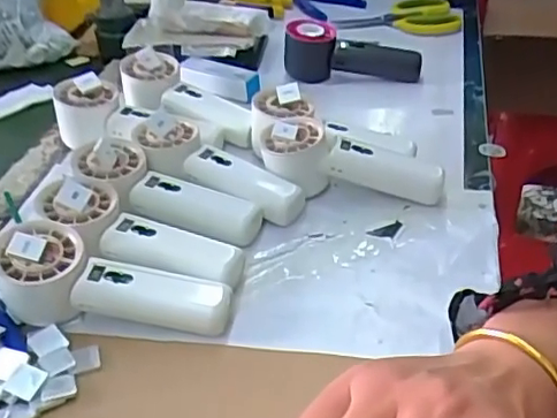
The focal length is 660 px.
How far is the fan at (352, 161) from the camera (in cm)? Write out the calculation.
Edges: (260, 137), (438, 204)
Actual span: about 16.8 cm
Span in the image = sqrt((438 - 260)^2 + (204 - 137)^2) = 190 px
Depth = focal length * actual span / span in the image = 660 * 16.8 / 190 = 58.4 cm
